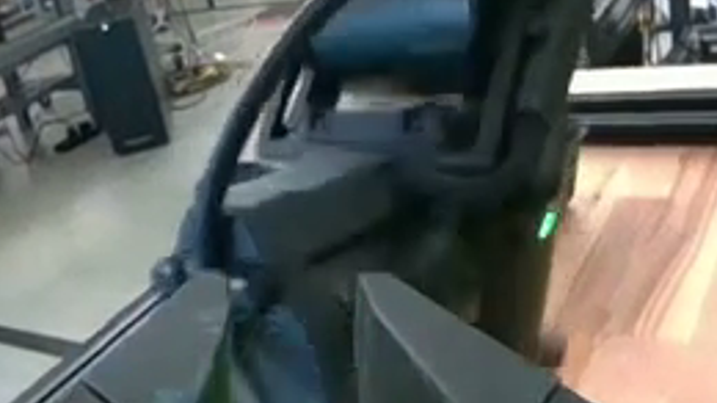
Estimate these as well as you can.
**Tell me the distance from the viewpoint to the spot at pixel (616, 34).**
Its depth is about 2.12 m.

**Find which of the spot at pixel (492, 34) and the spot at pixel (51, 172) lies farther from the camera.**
The spot at pixel (51, 172) is further away.

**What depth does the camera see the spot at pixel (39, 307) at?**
Depth: 2.67 m.

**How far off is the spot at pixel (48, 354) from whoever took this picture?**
2.38 m from the camera.

